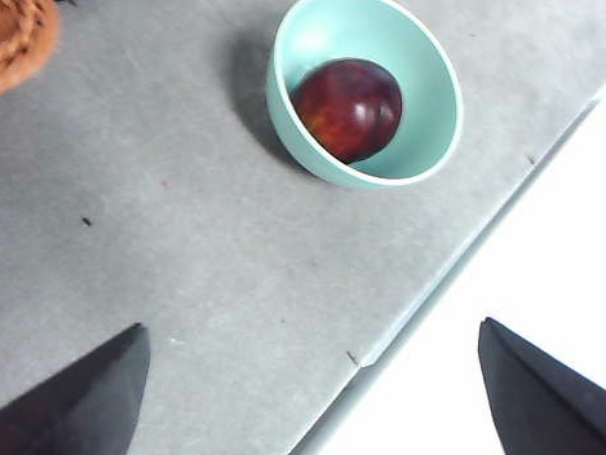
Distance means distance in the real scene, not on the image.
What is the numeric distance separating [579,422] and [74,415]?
0.244 ft

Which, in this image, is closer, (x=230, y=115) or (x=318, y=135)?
(x=318, y=135)

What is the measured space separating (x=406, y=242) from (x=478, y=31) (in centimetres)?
19.9

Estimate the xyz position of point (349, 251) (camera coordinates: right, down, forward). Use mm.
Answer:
(28, 14, 351)

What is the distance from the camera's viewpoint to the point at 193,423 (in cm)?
28.7

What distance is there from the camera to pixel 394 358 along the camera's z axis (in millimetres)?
344

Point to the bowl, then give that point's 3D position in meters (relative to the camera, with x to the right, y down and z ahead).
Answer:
(436,79), at (0.082, -0.092, 0.357)

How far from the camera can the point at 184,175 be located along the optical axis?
31.7 centimetres

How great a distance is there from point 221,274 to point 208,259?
0.42 inches

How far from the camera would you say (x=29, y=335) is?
0.27m

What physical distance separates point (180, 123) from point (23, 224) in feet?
0.31

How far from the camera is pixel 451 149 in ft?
1.08

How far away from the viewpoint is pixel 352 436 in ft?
1.05

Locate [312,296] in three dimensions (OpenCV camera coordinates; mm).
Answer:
(5, 39, 332)

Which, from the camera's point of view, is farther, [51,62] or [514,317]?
[514,317]

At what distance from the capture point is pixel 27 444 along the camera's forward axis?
8.2cm

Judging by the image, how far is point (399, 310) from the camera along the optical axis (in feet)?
1.16

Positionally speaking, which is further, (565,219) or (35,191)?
(565,219)
